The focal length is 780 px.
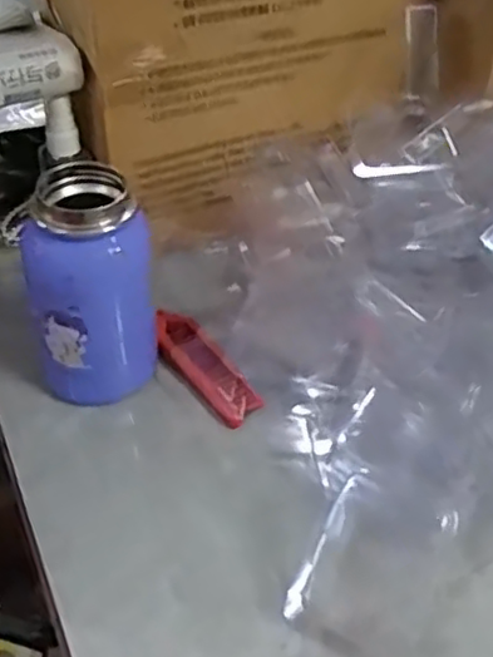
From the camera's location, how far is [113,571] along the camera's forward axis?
0.426 metres

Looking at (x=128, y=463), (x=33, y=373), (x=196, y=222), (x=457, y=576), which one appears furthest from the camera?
(x=196, y=222)

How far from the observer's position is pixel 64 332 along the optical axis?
0.459 metres

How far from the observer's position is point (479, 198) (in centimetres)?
55.9

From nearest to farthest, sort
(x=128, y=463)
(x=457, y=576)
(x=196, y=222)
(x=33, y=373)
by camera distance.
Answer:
(x=457, y=576)
(x=128, y=463)
(x=33, y=373)
(x=196, y=222)

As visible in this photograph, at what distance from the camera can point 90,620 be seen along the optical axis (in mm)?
402

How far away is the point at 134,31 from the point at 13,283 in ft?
0.697

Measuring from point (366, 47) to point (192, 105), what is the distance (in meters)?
0.152

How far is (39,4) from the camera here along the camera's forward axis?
1.782 feet

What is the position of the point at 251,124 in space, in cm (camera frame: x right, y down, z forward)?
(0.4, -15.7, 58.8)

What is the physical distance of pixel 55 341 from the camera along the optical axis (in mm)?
466

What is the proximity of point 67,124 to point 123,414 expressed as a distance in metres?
0.207

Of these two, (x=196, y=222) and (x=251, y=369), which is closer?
(x=251, y=369)

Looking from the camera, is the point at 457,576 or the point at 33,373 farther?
the point at 33,373

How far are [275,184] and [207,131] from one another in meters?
0.079

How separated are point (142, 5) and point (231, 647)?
381 mm

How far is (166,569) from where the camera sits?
428mm

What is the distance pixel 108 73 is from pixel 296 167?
0.176 meters

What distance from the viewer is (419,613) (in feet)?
1.350

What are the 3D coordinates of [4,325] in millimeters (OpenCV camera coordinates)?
(-170, -3, 558)

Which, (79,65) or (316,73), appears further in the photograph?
(316,73)

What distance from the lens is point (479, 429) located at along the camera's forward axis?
475mm

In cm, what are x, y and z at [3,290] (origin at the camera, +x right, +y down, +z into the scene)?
(-18.3, -3.0, 59.3)
